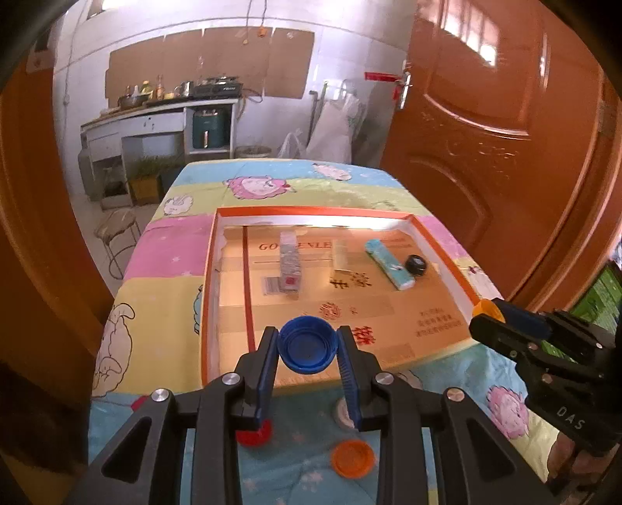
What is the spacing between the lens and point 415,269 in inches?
11.16

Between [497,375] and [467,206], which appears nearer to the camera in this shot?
[497,375]

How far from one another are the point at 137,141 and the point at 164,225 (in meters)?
1.714

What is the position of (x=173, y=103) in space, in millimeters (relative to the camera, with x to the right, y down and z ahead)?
(-840, -1040, 1019)

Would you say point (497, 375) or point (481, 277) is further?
point (481, 277)

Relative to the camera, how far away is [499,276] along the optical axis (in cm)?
50.8

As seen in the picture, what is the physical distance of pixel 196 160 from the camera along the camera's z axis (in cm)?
142.8

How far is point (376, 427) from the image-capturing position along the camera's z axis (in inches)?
2.61

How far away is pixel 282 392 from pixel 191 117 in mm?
1696

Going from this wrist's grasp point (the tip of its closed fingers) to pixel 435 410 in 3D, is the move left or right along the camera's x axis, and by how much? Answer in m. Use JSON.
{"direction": "right", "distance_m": 0.043}

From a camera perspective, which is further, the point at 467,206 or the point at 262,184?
the point at 467,206

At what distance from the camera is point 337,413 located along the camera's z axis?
15.4 centimetres

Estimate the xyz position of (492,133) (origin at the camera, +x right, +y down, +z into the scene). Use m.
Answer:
(0.521, -0.391, 0.438)

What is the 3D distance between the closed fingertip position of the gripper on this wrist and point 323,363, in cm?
2.2

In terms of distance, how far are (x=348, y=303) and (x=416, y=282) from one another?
0.104 meters

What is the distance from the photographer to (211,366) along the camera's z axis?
0.165 meters

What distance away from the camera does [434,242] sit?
0.314 metres

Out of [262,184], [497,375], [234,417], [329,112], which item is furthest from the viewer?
[329,112]

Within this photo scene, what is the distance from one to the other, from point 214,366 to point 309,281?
13.0cm

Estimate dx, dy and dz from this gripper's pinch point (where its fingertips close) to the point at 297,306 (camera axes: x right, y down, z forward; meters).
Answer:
(-0.011, -0.001, 0.098)

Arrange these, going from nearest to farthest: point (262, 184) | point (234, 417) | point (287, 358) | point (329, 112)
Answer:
point (234, 417) < point (287, 358) < point (262, 184) < point (329, 112)

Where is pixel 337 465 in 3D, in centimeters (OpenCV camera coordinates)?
(1.9, 13.3, 12.3)

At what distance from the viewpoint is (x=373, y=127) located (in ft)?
4.459

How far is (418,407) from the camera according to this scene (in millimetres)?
62

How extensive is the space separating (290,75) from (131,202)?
1.601m

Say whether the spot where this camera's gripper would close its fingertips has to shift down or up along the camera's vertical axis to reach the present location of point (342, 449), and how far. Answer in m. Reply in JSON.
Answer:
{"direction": "down", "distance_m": 0.090}

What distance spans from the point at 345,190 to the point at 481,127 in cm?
50.9
